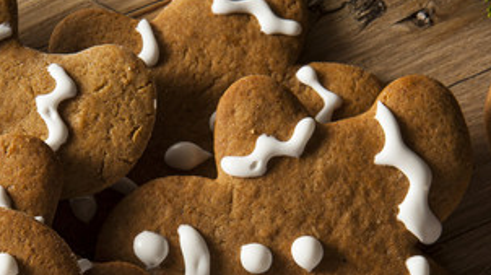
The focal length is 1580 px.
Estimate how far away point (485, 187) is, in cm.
39.5
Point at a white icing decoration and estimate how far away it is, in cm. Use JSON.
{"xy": [413, 174], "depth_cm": 36.7}
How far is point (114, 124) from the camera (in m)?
0.368
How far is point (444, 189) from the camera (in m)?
0.372
